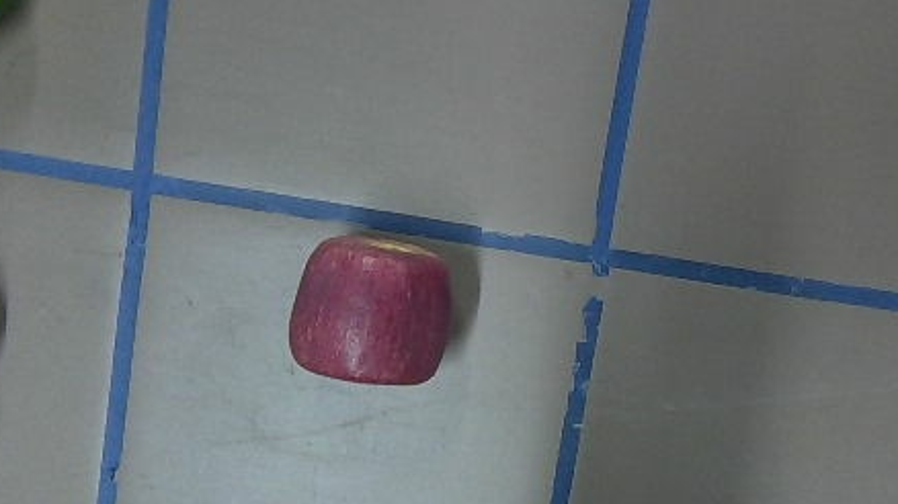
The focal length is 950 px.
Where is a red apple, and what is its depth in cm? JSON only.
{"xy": [372, 310], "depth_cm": 43.2}
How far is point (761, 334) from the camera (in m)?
0.50
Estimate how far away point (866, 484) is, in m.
0.51
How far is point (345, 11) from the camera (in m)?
0.48
